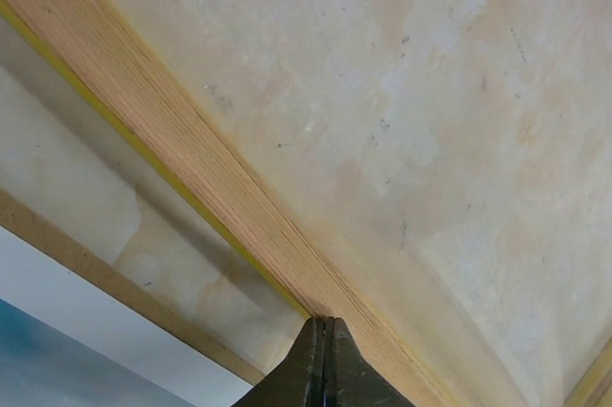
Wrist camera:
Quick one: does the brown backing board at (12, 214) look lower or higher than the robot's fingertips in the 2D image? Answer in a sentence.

In the 2D image, the brown backing board at (12, 214) appears higher than the robot's fingertips.

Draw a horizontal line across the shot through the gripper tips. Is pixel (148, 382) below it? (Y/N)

Y.

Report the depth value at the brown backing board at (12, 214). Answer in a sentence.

Relative to the camera, the brown backing board at (12, 214) sits at a depth of 0.116 m.

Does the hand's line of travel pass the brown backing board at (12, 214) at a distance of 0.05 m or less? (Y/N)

N

